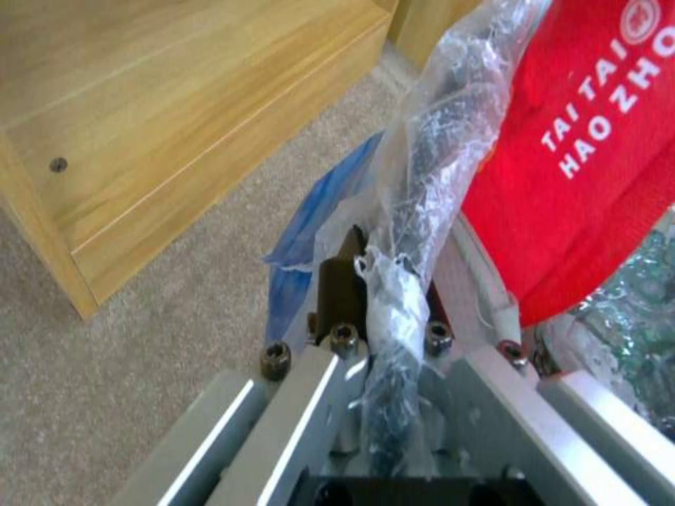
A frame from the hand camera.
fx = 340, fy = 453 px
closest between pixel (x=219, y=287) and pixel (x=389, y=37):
Pixel (x=219, y=287).
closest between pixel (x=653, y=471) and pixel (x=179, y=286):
Pixel (x=653, y=471).
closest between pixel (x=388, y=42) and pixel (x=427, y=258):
Pixel (x=427, y=258).
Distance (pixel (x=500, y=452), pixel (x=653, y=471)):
2.5 cm.
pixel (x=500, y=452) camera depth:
7.5 cm.
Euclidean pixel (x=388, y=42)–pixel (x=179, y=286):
52.8 cm.
